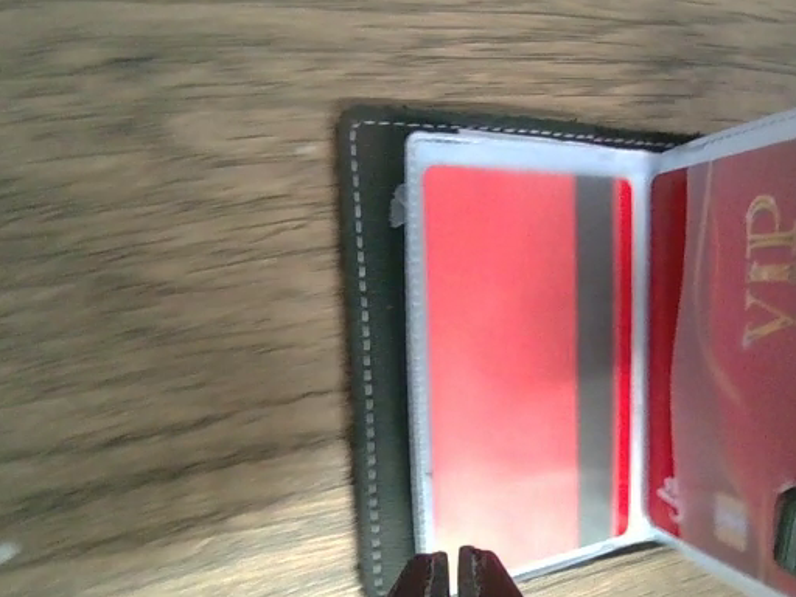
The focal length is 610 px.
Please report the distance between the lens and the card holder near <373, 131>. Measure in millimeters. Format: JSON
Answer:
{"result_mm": 123}
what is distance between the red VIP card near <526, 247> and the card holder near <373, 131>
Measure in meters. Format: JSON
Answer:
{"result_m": 0.041}
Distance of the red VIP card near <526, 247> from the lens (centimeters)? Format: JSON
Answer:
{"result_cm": 13.8}
